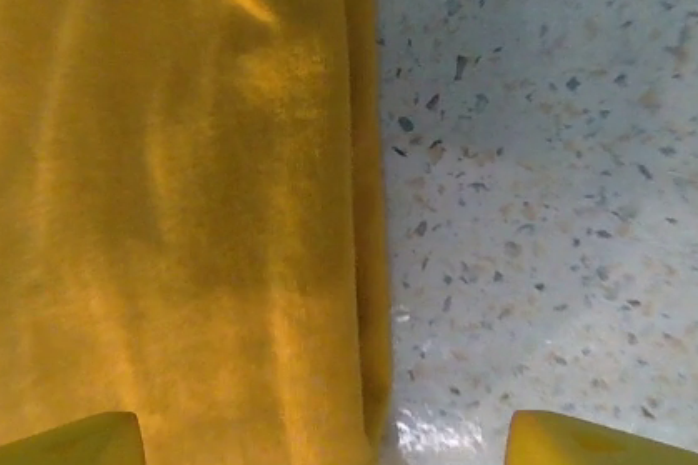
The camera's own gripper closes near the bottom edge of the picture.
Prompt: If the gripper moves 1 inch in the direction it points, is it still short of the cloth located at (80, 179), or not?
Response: yep

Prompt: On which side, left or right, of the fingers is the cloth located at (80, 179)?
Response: left

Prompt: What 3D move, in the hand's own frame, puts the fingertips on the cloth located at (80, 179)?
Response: 4.7 cm to the left, 2.0 cm up and 4.8 cm forward

